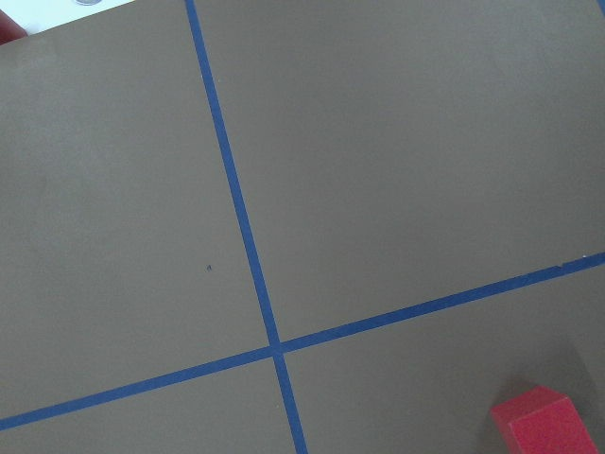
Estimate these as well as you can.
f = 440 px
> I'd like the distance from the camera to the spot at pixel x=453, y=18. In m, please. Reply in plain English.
From where the picture was taken, the spot at pixel x=453, y=18 is about 0.446m away.
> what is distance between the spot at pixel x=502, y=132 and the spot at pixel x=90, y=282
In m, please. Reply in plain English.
The 3D distance between the spot at pixel x=502, y=132 and the spot at pixel x=90, y=282 comes to 0.430m.
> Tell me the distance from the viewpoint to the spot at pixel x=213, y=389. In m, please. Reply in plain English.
Looking through the camera, the spot at pixel x=213, y=389 is about 0.409m away.
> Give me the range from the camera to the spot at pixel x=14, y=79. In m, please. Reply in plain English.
The scene depth at the spot at pixel x=14, y=79 is 0.486m.
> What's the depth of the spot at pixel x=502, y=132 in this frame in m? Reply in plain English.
The camera sees the spot at pixel x=502, y=132 at a depth of 0.422m.
